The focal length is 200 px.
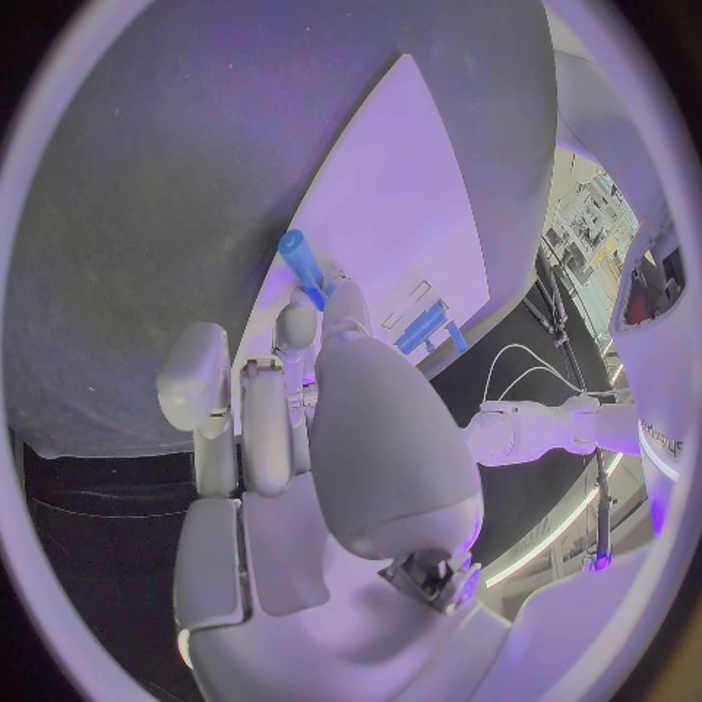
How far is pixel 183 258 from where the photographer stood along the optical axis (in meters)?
0.08

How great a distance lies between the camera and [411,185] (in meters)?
0.10

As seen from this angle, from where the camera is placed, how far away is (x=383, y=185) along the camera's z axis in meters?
0.10

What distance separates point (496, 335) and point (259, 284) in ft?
2.75

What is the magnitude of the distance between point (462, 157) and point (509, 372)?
0.79 meters

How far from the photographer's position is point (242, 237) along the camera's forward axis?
0.295ft

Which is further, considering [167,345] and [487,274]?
[487,274]

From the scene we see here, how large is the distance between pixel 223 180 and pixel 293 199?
0.117 feet

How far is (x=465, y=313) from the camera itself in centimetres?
31.6

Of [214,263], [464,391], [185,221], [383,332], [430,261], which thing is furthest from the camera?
[464,391]

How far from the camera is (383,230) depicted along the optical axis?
0.391 feet

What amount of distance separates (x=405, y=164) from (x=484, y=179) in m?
0.09

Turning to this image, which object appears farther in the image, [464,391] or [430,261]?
[464,391]

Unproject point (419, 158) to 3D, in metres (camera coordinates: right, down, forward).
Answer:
(0.043, -0.088, 0.088)

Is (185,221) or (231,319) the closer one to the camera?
(185,221)

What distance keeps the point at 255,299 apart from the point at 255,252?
3.1cm

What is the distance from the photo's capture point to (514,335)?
0.59 meters

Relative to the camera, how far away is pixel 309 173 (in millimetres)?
81

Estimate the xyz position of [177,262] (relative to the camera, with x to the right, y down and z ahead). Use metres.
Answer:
(-0.089, -0.037, 0.079)

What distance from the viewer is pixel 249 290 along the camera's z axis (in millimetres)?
117

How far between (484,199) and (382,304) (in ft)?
0.42

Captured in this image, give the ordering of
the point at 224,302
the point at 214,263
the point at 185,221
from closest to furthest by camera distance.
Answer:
the point at 185,221
the point at 214,263
the point at 224,302

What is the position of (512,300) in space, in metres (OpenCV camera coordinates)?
(0.507, -0.119, 0.457)
